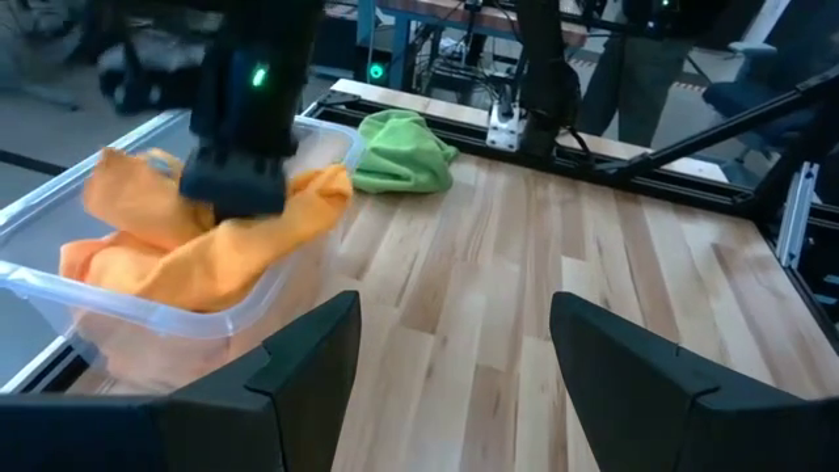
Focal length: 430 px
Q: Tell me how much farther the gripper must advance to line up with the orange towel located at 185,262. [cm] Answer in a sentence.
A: The orange towel located at 185,262 lies ahead of the gripper tips, along the gripper axis, by 13.6 cm.
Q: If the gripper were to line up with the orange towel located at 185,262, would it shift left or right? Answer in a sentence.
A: For alignment with the orange towel located at 185,262, the direction of travel is left.
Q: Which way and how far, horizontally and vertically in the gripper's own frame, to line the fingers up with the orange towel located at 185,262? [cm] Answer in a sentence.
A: The gripper should go 15.3 cm to the left and 4.4 cm down.
